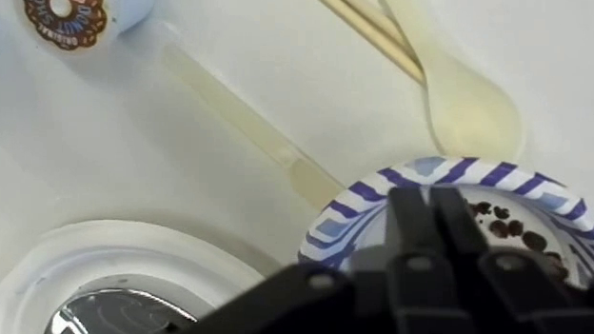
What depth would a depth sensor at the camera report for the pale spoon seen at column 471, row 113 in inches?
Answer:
11.4
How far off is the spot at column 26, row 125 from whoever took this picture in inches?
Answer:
14.4
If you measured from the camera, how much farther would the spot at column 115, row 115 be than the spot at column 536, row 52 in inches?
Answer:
2.6
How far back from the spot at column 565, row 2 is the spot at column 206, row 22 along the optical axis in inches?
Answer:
1.7
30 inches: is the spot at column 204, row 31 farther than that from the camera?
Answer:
No
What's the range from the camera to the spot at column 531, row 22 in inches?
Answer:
10.9
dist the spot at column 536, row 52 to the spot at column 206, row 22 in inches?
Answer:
5.6
